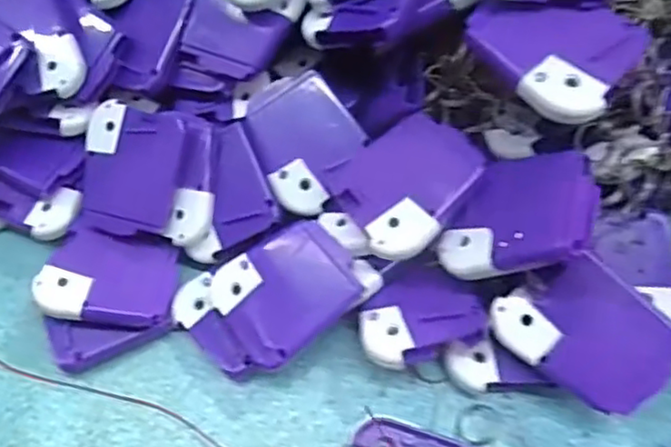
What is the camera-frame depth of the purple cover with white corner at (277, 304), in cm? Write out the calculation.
Edges: (228, 330), (351, 255)
Actual span across the line of sight ≈ 6.5 cm
Span in pixels = √((351 − 228)² + (330 − 255)²) = 144 px
Focal length ≈ 640 px
Depth = focal length × actual span ÷ span in pixels = 640 × 6.5 ÷ 144 = 28.9 cm
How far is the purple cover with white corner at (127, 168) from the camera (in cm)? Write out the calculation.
Edges: (123, 104), (123, 236)
Actual span across the line of sight ≈ 6.4 cm
Span in pixels = 236 − 104 = 132 px
Depth = focal length × actual span ÷ span in pixels = 640 × 6.4 ÷ 132 = 31.0 cm
